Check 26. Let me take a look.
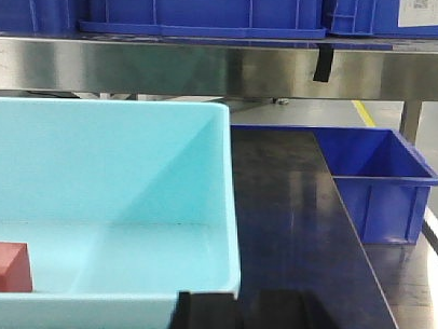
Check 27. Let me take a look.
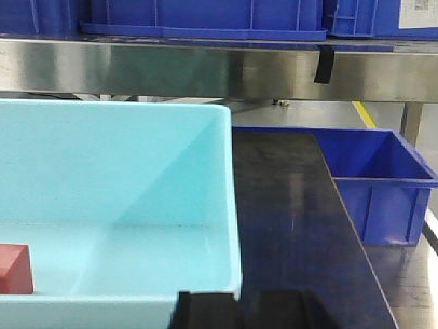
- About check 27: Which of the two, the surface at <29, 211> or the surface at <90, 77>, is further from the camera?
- the surface at <90, 77>
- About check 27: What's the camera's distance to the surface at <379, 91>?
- around 0.619m
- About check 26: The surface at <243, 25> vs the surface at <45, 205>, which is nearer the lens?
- the surface at <45, 205>
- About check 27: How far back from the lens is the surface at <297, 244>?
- around 0.407m
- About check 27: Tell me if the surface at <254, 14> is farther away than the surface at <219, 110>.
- yes
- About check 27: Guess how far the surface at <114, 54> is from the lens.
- around 0.609m
